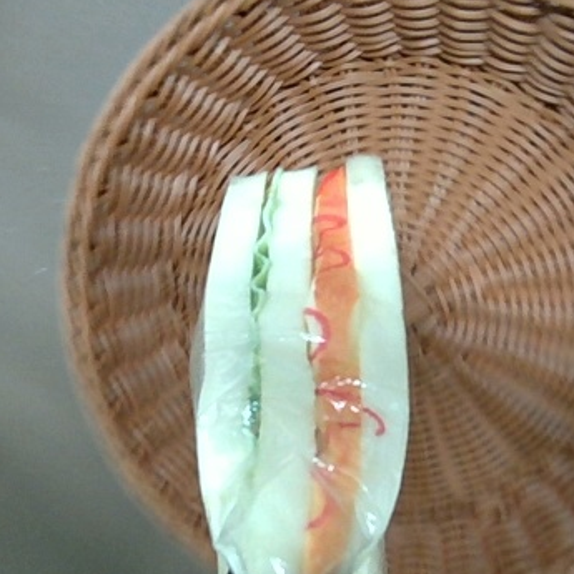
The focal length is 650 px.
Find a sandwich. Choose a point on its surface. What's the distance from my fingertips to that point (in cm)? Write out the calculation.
Where the fingertips would meet: at (297, 571), depth ≈ 16.3 cm
Sandwich: at (303, 405), depth ≈ 14.9 cm
Ahead = object depth - fingertip depth = 14.9 - 16.3 = -1.4 cm
Right of the fingertips ≈ 0.2 cm
Down from the fingertips ≈ -4.3 cm
Total distance = sqrt(ahead^2 + right^2 + down^2) = sqrt((-1.4)^2 + 0.2^2 + (-4.3)^2) = 4.5 cm
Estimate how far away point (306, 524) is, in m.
0.135
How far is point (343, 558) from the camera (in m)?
0.133
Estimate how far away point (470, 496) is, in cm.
32.2
